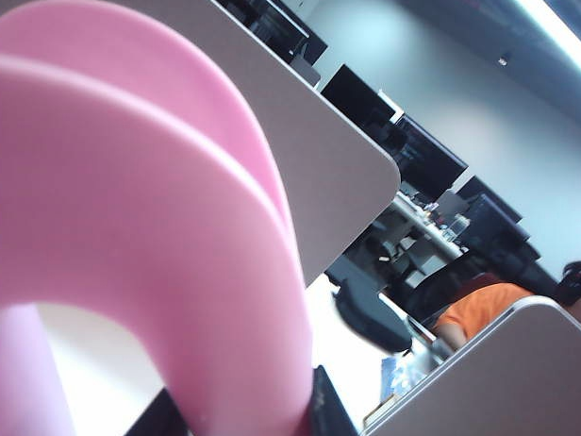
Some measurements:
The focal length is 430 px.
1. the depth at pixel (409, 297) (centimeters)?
~266.6 centimeters
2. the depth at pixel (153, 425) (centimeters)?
~7.8 centimeters
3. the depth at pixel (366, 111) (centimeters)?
~287.4 centimeters
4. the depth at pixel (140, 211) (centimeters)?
~6.8 centimeters
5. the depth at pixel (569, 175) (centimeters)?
~439.6 centimeters
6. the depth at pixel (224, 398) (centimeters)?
~8.3 centimeters
